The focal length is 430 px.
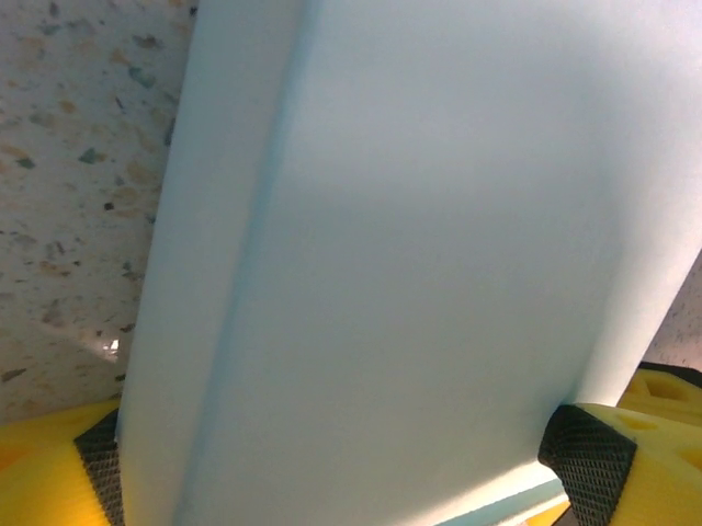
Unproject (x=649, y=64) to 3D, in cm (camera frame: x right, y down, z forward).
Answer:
(4.7, -3.1, 6.6)

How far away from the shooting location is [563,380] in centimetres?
8.9

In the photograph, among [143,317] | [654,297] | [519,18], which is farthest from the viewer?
[654,297]

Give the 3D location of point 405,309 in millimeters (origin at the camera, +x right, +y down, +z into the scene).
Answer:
(8, 7, 61)

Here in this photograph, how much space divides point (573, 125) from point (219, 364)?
60mm

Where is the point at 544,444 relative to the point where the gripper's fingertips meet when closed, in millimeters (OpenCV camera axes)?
(43, 7, 3)

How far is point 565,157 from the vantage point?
65 mm

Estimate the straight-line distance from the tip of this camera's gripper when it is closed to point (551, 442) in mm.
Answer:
43

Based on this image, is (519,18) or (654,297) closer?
(519,18)

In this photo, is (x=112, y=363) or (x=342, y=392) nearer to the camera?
(x=342, y=392)

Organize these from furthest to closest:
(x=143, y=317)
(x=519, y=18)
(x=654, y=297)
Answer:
(x=654, y=297), (x=143, y=317), (x=519, y=18)

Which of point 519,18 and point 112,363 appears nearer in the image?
point 519,18

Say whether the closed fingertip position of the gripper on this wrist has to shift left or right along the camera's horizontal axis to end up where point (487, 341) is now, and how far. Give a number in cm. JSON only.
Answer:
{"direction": "right", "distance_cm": 2.2}

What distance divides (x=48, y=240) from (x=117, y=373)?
2.9 cm

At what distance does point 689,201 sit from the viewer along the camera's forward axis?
84 millimetres

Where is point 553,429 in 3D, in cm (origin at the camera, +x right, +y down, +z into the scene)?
(4.4, 3.6, 9.2)

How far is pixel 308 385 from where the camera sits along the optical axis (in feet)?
0.192

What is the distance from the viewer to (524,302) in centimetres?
7.3

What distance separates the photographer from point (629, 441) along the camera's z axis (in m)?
0.068

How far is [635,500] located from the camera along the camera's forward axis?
66 mm

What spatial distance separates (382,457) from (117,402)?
0.176 ft

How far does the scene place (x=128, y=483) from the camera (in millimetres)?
73

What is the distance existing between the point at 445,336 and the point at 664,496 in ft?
0.123

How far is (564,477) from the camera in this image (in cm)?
8.8

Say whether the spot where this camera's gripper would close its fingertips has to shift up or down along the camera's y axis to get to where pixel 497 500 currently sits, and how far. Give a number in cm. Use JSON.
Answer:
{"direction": "down", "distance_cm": 2.1}

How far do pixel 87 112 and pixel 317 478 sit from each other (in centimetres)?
6.8
